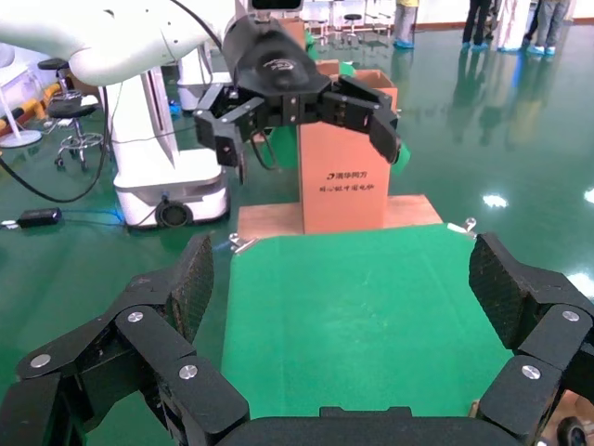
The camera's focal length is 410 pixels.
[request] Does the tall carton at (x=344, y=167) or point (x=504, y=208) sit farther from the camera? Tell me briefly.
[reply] Looks like point (x=504, y=208).
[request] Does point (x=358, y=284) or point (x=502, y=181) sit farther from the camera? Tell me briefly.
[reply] Looks like point (x=502, y=181).
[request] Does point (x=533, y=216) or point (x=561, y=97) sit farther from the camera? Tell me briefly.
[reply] Looks like point (x=561, y=97).
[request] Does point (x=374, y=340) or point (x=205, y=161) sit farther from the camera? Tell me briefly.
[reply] Looks like point (x=205, y=161).
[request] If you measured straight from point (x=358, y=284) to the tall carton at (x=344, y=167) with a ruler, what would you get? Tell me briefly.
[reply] My estimate is 0.97 m.
